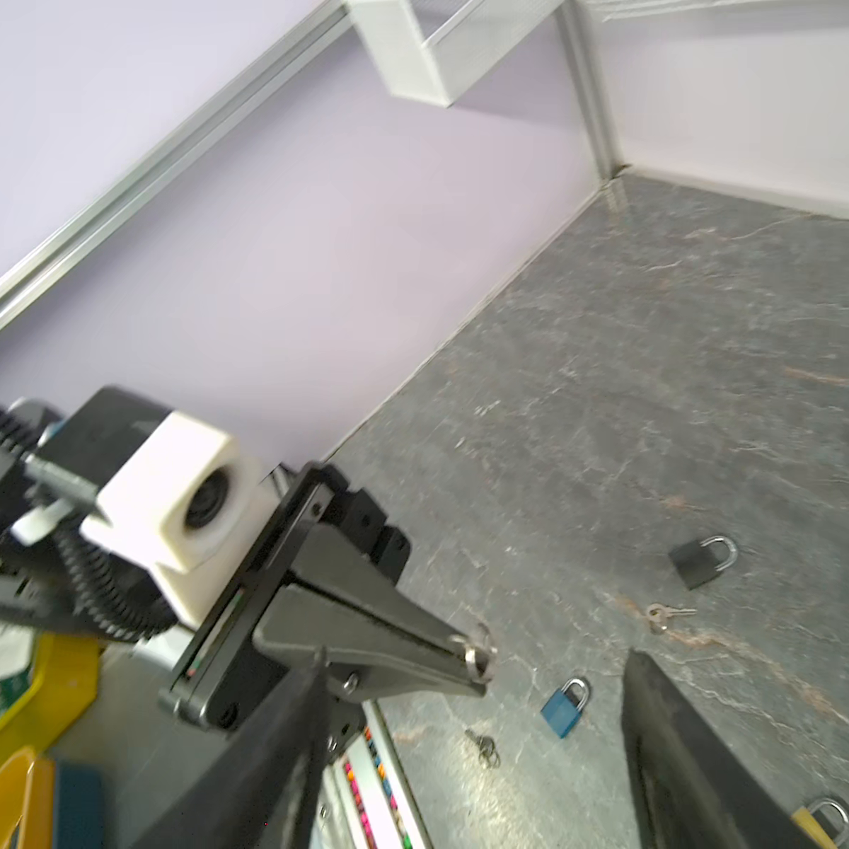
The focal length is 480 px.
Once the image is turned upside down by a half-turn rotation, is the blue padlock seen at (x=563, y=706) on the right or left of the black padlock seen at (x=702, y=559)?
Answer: right
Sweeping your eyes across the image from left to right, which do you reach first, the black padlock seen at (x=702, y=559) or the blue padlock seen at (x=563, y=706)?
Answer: the blue padlock
